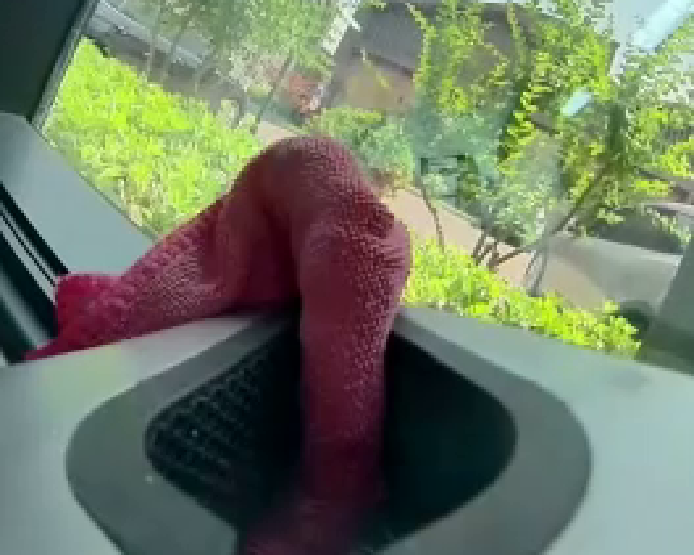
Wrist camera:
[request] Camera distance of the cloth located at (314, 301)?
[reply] By my estimate, the cloth located at (314, 301) is 0.094 metres from the camera.
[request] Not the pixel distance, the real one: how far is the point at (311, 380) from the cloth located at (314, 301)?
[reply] The point at (311, 380) and the cloth located at (314, 301) are 0.019 metres apart.
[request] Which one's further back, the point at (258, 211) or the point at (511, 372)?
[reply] Of the two, the point at (258, 211) and the point at (511, 372), the farther is the point at (258, 211).
